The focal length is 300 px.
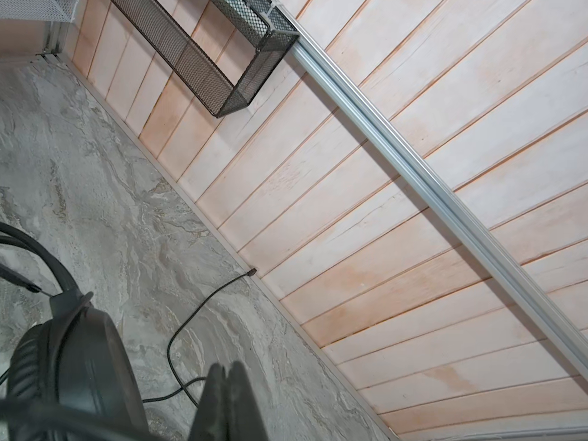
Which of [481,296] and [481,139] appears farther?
[481,296]

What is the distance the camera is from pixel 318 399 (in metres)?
0.64

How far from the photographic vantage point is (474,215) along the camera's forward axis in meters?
0.54

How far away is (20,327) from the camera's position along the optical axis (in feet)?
1.08

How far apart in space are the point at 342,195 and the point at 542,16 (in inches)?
12.39

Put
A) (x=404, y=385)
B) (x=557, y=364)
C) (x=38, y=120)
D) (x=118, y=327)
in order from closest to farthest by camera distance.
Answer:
(x=118, y=327)
(x=38, y=120)
(x=557, y=364)
(x=404, y=385)

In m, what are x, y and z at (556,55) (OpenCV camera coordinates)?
(0.302, -0.185, 0.436)

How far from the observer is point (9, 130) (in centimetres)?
42.4

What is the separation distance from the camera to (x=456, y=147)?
504mm

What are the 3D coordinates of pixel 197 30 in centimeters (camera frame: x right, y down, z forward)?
(-17.8, -32.8, 52.0)

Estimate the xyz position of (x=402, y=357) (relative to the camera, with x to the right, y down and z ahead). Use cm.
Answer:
(20.5, 25.5, 68.8)

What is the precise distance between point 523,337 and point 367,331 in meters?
0.23

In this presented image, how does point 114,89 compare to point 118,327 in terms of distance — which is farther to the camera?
point 114,89

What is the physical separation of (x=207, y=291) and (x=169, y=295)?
79 millimetres

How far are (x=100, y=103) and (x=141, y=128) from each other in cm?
10.8

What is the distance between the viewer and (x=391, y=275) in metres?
0.62

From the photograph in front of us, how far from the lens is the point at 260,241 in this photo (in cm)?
67.4

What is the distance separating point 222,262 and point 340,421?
1.209 feet

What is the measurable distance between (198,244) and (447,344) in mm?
496

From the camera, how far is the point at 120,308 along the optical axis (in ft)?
1.42

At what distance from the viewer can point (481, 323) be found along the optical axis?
0.61 m

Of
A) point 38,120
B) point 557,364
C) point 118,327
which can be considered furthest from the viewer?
point 557,364
